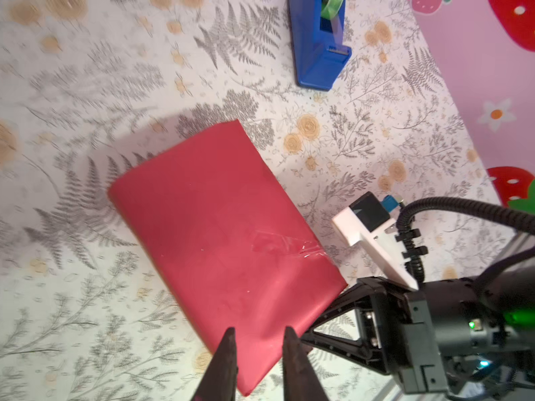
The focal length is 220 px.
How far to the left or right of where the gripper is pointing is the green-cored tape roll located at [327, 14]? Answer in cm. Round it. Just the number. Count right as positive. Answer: 10
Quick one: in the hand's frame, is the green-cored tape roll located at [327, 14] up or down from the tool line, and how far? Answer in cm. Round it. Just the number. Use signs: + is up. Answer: 18
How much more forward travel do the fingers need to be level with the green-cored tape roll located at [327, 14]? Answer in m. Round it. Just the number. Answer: 0.33
